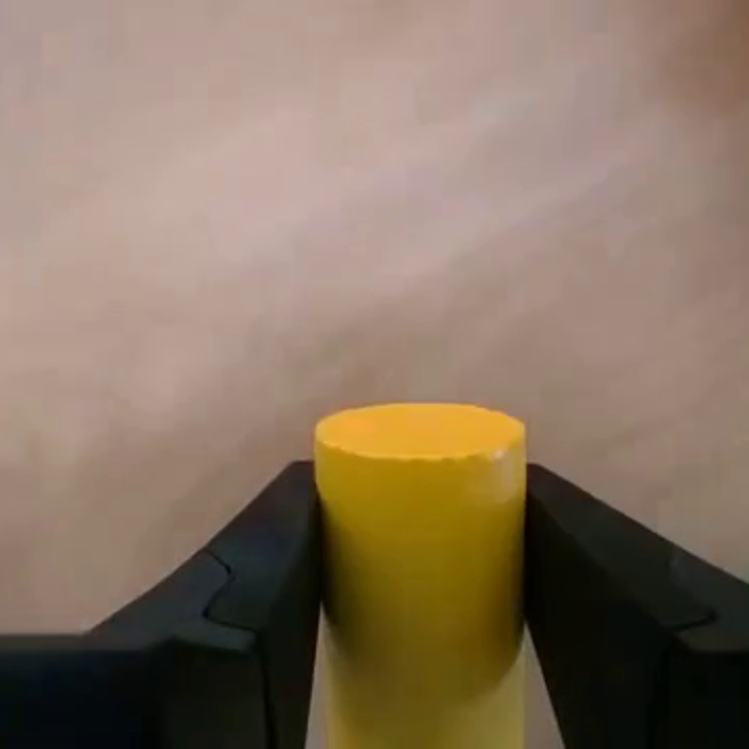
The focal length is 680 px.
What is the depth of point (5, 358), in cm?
13.2
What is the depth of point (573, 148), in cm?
13.0
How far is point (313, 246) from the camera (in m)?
0.131
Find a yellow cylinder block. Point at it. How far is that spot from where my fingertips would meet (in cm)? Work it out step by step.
Where the fingertips would meet: at (409, 499), depth ~ 11.0 cm
Yellow cylinder block: at (417, 460), depth ~ 7.8 cm
Ahead = object depth - fingertip depth = 7.8 - 11.0 = -3.2 cm
Right of the fingertips ~ -0.2 cm
Down from the fingertips ~ -1.0 cm
Distance = sqrt(ahead**2 + right**2 + down**2) = sqrt((-3.2)**2 + (-0.2)**2 + (-1.0)**2) = 3.4 cm
